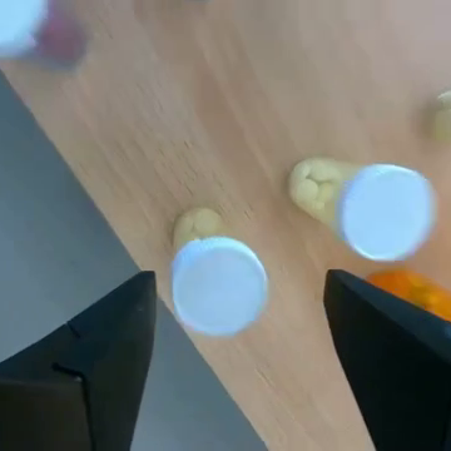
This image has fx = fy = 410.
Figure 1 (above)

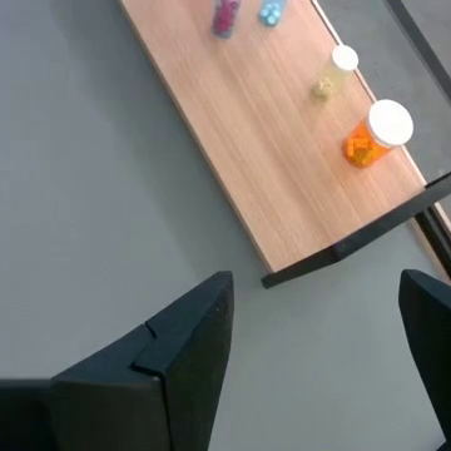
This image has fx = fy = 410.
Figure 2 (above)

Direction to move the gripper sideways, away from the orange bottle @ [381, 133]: left.
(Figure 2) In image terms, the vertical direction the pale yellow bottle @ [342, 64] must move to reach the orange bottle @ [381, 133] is down.
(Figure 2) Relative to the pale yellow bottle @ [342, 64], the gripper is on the left.
